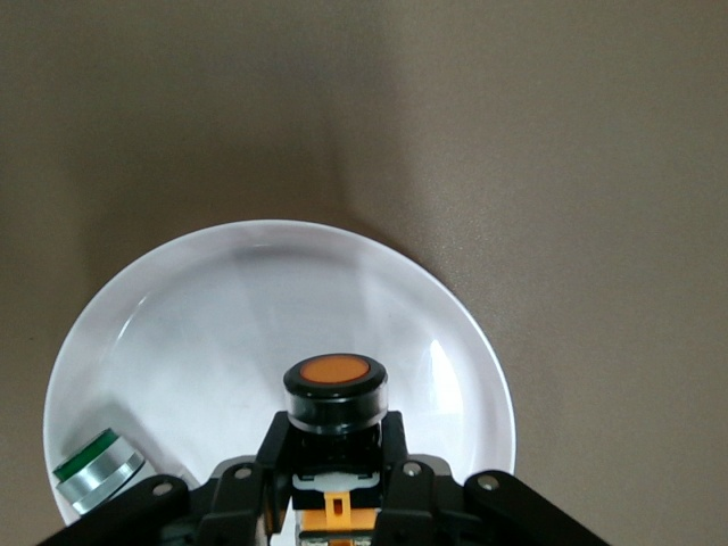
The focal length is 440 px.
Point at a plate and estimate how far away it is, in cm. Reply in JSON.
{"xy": [175, 358], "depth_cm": 18.2}
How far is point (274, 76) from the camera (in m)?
0.17
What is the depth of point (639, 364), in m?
0.19
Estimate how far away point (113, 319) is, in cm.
17.0
